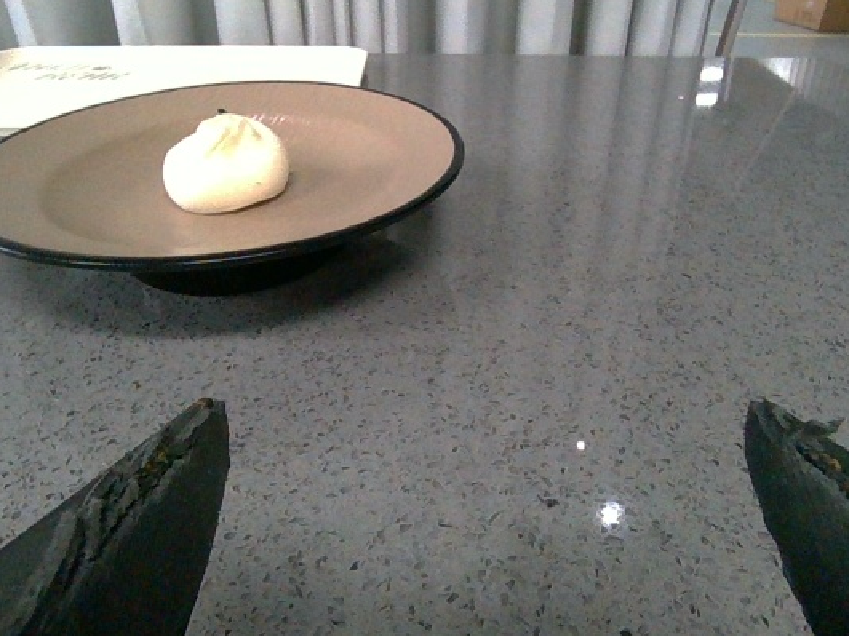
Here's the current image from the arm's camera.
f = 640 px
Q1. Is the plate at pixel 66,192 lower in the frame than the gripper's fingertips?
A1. no

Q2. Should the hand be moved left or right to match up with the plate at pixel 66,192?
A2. left

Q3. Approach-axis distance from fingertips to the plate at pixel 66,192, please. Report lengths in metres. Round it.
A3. 0.20

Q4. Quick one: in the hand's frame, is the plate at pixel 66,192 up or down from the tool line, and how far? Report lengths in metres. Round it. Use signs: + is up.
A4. -0.05

